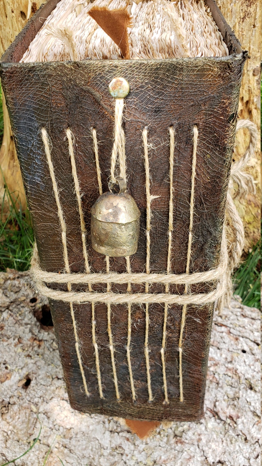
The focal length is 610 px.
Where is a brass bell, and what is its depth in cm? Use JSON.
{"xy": [115, 221], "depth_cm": 33.9}
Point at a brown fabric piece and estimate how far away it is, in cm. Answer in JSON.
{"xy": [114, 26], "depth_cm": 38.2}
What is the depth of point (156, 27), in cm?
42.2
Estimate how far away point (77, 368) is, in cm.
45.1
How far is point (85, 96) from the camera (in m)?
0.344
